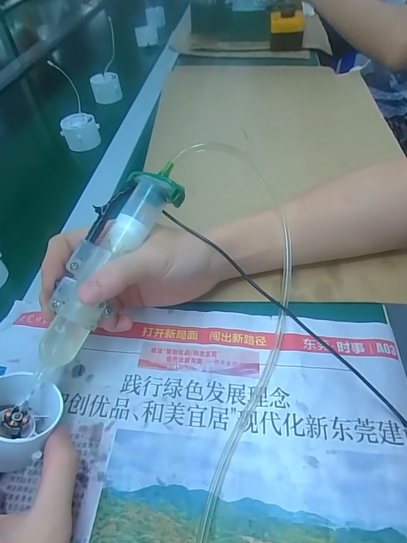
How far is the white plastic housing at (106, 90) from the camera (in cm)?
65.0
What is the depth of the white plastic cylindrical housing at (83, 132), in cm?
54.3
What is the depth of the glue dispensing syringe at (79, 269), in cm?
25.1
